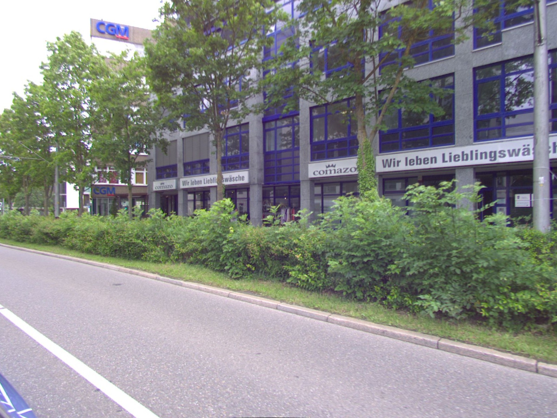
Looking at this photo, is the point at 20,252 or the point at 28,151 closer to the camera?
the point at 20,252

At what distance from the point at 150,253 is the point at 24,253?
8344 millimetres

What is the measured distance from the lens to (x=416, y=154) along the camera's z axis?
14364 millimetres

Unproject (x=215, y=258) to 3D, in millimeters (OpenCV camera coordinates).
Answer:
(-1419, 1094, 7815)

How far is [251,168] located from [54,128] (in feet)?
60.9

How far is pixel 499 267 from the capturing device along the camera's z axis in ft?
14.1

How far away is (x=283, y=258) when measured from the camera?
705cm

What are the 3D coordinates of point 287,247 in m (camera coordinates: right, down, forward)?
(0.17, 0.71, 6.56)

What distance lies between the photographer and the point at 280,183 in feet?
65.9

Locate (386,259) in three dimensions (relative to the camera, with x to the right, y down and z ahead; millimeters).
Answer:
(1629, 742, 5295)

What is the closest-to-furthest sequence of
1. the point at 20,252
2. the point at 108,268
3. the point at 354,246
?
the point at 354,246 → the point at 108,268 → the point at 20,252

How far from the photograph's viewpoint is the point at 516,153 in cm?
1222

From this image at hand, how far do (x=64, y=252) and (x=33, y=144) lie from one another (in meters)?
22.5

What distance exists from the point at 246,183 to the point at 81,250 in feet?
33.7

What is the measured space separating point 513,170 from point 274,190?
13.1 m

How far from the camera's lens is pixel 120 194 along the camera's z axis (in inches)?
1461

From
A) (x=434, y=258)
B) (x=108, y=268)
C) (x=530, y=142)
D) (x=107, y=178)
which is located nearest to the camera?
(x=434, y=258)

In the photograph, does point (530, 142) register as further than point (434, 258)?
Yes

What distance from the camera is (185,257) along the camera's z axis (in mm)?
8944

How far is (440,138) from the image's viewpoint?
46.3 ft

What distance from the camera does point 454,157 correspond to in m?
13.4

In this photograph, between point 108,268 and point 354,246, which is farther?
point 108,268

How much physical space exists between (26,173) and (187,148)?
19791 mm
